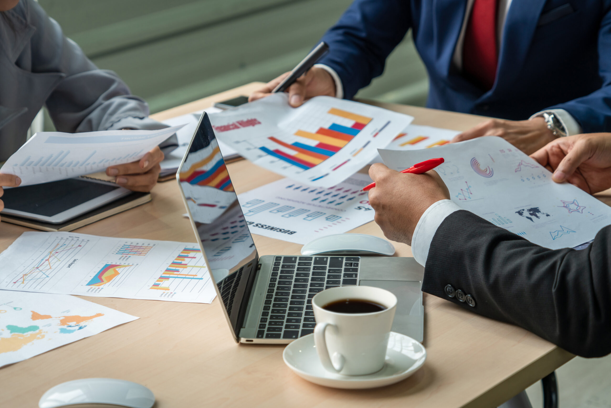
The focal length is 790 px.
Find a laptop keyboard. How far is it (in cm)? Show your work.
Position in the image: (300, 292)
Opposite edges: (256, 333), (357, 256)
Size in pixels = sqrt((357 - 256)^2 + (333 - 256)^2) = 127 px
Actual size: about 14.0 cm
Depth = focal length * actual size / size in pixels = 790 * 14.0 / 127 = 87.1 cm
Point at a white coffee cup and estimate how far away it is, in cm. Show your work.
Position in the image: (353, 331)
Opposite edges: (343, 374), (362, 286)
Size in pixels = sqrt((362 - 343)^2 + (374 - 286)^2) = 90 px
Actual size: about 8.2 cm
Depth = focal length * actual size / size in pixels = 790 * 8.2 / 90 = 72.0 cm
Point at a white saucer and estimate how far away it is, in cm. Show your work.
Position in the image: (390, 374)
Opposite edges: (287, 364), (424, 361)
Size in pixels = sqrt((424 - 287)^2 + (364 - 361)^2) = 137 px
Actual size: about 12.9 cm
Depth = focal length * actual size / size in pixels = 790 * 12.9 / 137 = 74.4 cm
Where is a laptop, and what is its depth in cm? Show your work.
Position in the image: (275, 276)
Opposite edges: (176, 177), (420, 340)
Size in pixels = sqrt((420 - 176)^2 + (340 - 177)^2) = 293 px
Actual size: about 31.5 cm
Depth = focal length * actual size / size in pixels = 790 * 31.5 / 293 = 84.9 cm
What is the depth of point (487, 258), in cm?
81.4
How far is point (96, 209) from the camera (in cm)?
112.8
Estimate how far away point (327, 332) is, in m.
0.71
